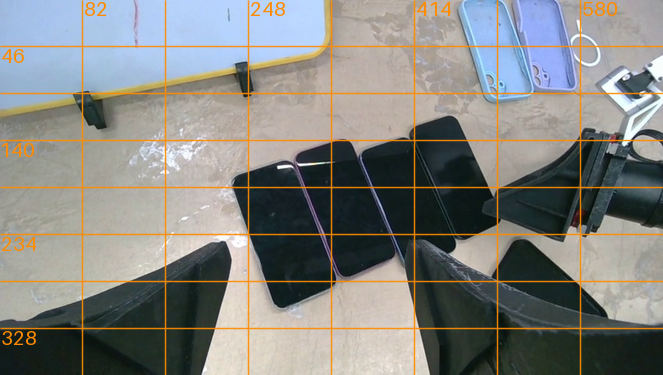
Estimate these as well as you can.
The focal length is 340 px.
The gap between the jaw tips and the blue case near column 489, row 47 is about 44 centimeters.
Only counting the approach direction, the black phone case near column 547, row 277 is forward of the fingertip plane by 11 centimeters.
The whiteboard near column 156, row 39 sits 28 centimeters from the gripper's fingertips.
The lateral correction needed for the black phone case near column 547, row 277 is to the right.
